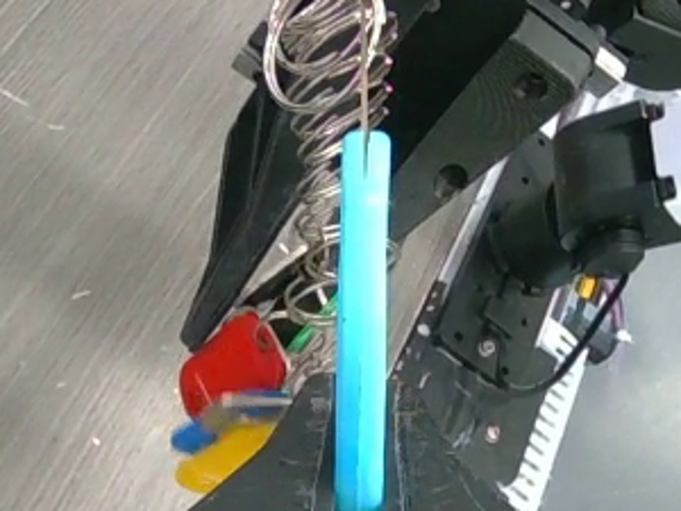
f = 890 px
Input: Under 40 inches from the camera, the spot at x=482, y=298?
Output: Yes.
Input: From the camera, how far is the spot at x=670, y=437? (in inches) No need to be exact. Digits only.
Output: 25
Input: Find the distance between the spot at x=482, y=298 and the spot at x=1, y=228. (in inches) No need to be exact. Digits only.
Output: 12
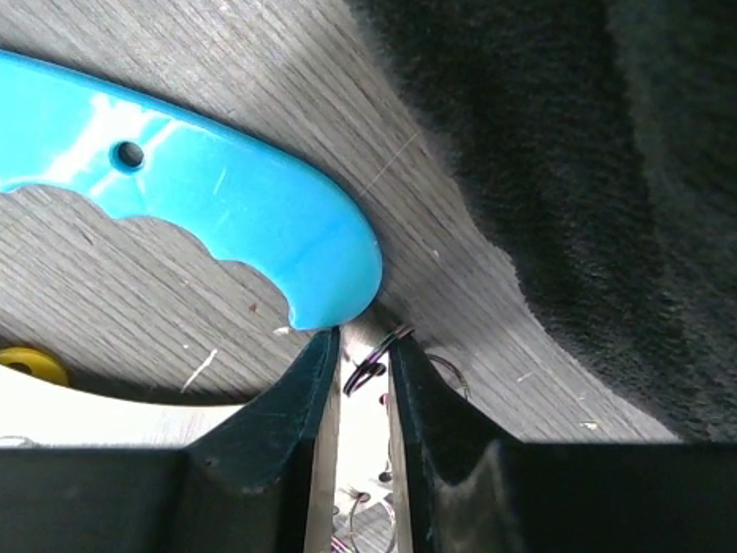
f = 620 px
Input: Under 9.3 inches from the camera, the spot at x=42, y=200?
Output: Yes.
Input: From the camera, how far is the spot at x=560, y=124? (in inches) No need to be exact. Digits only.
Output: 3
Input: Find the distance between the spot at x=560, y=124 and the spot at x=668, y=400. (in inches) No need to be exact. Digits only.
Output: 2
